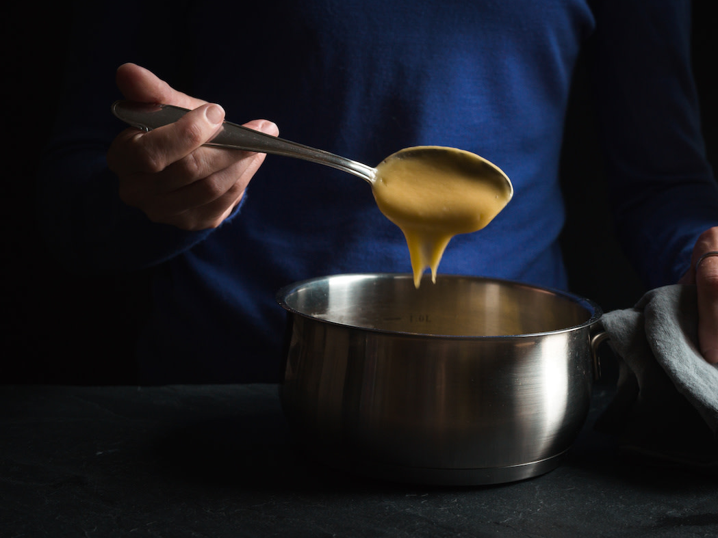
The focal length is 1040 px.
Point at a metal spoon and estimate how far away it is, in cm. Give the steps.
Location: (304, 153)
Edge pixels: (111, 110), (508, 179)
Span in pixels = √((508 − 111)² + (179 − 110)²) = 403 px
Actual span ≈ 22.2 cm
Distance = focal length × actual span ÷ span in pixels = 1040 × 22.2 ÷ 403 = 57.3 cm
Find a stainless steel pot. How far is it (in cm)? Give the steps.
Location: (438, 374)
Edge pixels: (285, 368), (591, 385)
Span in pixels = √((591 − 285)² + (385 − 368)²) = 306 px
Actual span ≈ 15.6 cm
Distance = focal length × actual span ÷ span in pixels = 1040 × 15.6 ÷ 306 = 53.0 cm
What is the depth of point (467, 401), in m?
0.52
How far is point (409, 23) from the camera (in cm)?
73.1
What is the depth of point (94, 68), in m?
0.71
